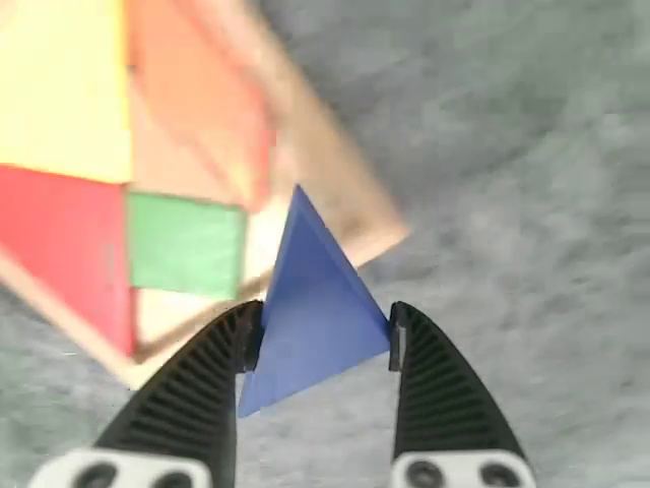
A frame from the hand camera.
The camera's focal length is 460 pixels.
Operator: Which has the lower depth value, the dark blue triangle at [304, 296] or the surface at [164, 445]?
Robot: the surface at [164, 445]
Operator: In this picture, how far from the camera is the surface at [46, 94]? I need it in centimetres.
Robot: 13.0 centimetres
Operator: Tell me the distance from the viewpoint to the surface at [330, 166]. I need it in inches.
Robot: 5.3 inches
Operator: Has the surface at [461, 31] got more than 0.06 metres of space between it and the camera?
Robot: yes
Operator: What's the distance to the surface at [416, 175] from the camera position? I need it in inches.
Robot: 5.7 inches
